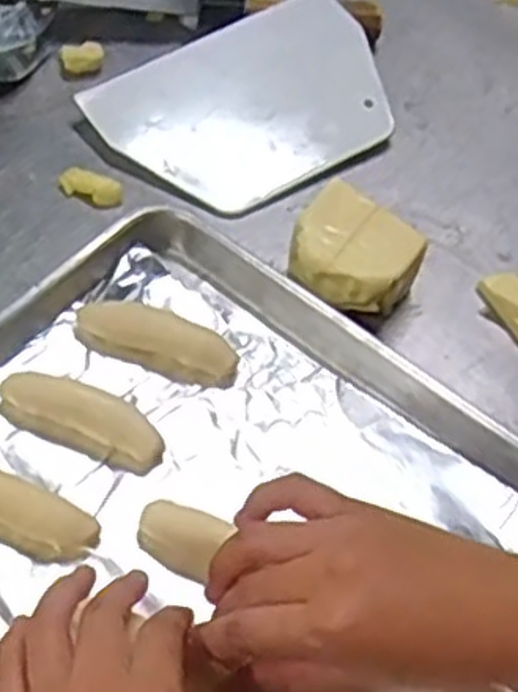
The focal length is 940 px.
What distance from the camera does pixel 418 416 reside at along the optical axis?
47.1 cm

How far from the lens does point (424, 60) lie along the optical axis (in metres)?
0.653

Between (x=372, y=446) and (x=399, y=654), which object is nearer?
(x=399, y=654)

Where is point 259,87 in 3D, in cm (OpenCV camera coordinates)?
(0.0, -16.6, 60.5)

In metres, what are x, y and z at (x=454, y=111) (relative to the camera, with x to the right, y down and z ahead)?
(0.128, -0.154, 0.626)

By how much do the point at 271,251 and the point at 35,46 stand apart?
22.0 centimetres

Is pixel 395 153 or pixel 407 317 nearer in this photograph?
pixel 407 317

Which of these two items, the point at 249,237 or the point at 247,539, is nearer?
the point at 247,539

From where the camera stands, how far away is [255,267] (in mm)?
499

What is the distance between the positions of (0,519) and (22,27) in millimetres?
351

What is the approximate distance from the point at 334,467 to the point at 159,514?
9.0cm

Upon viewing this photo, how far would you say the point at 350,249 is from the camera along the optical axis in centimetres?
48.5

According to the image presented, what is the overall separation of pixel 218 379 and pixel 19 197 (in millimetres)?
174

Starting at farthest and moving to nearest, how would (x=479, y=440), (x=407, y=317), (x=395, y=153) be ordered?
(x=395, y=153) > (x=407, y=317) > (x=479, y=440)

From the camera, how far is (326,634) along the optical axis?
0.339 metres

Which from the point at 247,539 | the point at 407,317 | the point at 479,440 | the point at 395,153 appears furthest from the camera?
the point at 395,153

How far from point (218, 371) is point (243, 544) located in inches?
4.57

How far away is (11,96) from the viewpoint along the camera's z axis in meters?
0.591

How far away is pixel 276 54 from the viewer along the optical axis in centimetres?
61.0

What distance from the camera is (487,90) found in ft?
2.100

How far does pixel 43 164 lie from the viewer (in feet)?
1.842

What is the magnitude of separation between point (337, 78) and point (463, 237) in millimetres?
135

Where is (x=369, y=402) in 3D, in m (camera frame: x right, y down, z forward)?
(0.054, 0.028, 0.468)
